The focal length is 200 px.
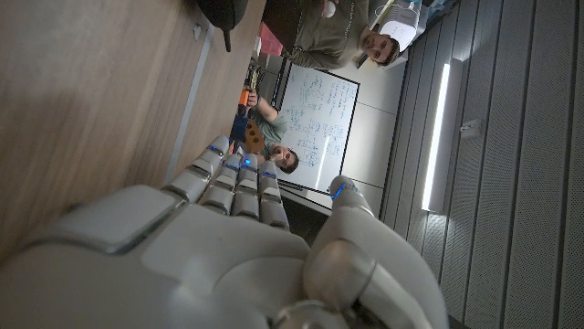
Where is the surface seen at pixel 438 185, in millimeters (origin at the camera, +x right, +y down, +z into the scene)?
(1265, 121, 1701)

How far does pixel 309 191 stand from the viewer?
2.241 metres

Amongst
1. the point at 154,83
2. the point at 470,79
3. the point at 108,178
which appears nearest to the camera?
the point at 108,178

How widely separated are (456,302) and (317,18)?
197.1cm

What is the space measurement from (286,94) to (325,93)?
0.417 meters

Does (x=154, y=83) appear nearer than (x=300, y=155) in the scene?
Yes

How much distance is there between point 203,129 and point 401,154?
2.445 m

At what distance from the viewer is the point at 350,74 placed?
8.274ft

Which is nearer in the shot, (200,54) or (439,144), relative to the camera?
(200,54)

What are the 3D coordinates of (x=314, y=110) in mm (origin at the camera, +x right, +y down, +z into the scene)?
(280, -583, 2150)

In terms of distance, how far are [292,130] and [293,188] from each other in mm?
563

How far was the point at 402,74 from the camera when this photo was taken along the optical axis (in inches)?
102.44

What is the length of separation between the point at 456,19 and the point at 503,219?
1817 millimetres

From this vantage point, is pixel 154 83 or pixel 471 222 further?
pixel 471 222

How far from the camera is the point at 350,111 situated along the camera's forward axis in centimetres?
220.5

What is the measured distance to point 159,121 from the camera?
0.195 meters

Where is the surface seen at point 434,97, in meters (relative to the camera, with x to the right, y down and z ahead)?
(1.471, -0.667, 2.027)

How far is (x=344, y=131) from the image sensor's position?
218.2 cm

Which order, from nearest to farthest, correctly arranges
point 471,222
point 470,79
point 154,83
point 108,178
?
point 108,178 → point 154,83 → point 471,222 → point 470,79

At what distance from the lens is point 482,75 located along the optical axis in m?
1.592

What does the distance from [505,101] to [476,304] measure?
1258 mm

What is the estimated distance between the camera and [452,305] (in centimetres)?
143.1

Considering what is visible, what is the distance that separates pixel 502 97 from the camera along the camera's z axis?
1415 mm
